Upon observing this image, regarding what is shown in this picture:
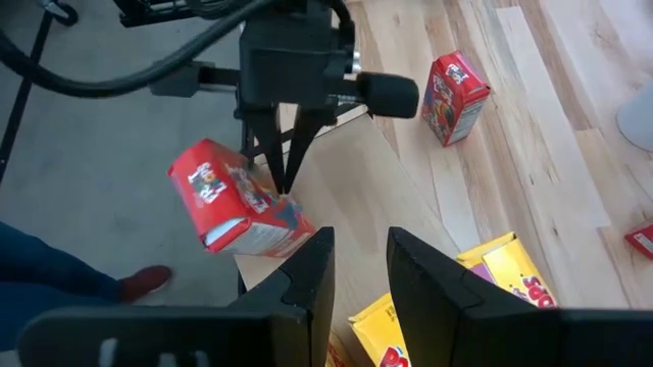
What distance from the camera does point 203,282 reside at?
1.363 meters

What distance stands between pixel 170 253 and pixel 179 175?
137.2cm

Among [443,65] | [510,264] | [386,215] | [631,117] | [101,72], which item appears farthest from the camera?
[101,72]

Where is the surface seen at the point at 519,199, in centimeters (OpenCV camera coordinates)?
(26.8, 2.0, 46.5)

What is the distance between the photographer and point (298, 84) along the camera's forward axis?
20.9cm

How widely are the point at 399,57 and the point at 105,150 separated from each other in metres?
1.681

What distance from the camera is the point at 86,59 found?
6.413ft

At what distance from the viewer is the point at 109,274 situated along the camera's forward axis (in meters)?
1.416

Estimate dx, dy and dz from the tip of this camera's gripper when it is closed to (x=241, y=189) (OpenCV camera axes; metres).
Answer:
(-0.072, -0.016, 0.118)

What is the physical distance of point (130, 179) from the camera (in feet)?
5.218

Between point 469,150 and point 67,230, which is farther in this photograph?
point 67,230

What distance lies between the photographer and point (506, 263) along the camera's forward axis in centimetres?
17.7

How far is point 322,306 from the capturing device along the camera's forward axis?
75mm

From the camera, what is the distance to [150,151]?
5.388ft

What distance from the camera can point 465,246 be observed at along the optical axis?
44.9cm

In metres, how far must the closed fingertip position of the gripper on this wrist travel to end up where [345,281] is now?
0.208

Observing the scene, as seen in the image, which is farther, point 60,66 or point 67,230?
point 60,66

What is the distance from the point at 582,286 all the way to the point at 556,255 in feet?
0.149

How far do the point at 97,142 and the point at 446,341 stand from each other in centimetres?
207.1

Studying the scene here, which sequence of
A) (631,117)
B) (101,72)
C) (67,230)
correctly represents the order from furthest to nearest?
1. (101,72)
2. (67,230)
3. (631,117)

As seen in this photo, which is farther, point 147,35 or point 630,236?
point 147,35

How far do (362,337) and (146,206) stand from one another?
1.605 m

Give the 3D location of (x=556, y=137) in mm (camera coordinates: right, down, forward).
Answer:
(341, -73, 495)

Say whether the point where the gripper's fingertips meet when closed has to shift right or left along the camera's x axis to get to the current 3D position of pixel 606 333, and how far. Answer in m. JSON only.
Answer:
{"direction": "right", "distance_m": 0.018}

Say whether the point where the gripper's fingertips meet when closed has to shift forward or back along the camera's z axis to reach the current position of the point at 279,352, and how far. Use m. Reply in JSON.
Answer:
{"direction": "back", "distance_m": 0.071}

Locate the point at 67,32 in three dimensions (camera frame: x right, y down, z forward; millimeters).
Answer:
(-1667, -972, 2070)

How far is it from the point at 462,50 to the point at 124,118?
177.0 cm
